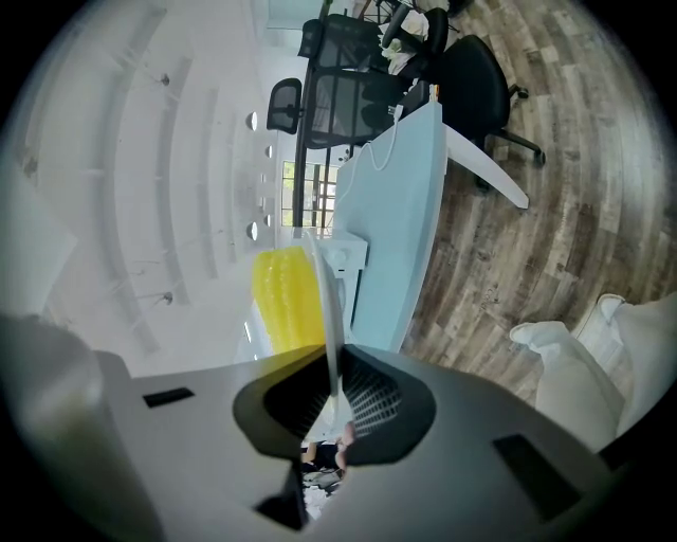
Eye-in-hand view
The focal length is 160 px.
Estimate how far from the lens the spot at (x=468, y=229) is. Report lengths in millimetres. Roughly is fine. Format: JSON
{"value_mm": 827}

How far does the corn near (x=286, y=295) sit from the spot at (x=328, y=355)? Report lengths in millimetres. Roughly is fine. Format: JSON
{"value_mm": 47}

Camera-to-spot at (x=290, y=138) range? Report lengths in millimetres. Roughly is fine. Format: JSON
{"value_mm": 4443}

Is the spot at (x=483, y=214) nearer the camera than the corn near (x=286, y=295) is? Format: JSON
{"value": false}

From where this photo was taken, how far away is the spot at (x=212, y=293)? Report lengths in millimetres. Roughly is fine. Format: JSON
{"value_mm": 3605}

i need the depth for the spot at (x=214, y=190)
Report lengths in millimetres. Roughly is fine. Format: JSON
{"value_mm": 3378}

What's the camera depth reading for the spot at (x=434, y=168)? Report lengths in millimetres. Roughly is fine. Format: JSON
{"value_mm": 255}

Not the pixel distance, the real one: how far is the spot at (x=434, y=168) from the spot at (x=214, y=190)? Report lengths in millimetres. Roughly is fine. Format: JSON
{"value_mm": 5083}

